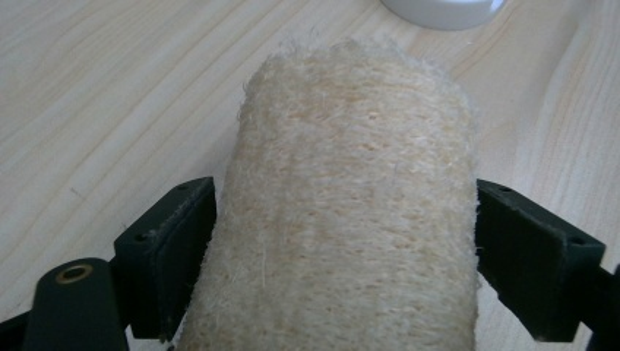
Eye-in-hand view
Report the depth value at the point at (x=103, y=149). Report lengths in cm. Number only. 12.3
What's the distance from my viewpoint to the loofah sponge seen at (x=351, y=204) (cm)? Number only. 5.5
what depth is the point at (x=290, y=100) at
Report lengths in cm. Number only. 6.6
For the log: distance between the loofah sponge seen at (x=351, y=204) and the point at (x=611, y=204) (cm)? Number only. 12.4
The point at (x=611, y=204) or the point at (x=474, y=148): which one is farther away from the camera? point at (x=611, y=204)
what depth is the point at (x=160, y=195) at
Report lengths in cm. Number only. 11.7
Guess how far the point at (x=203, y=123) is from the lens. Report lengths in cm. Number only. 12.9
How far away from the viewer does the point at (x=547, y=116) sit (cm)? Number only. 13.2
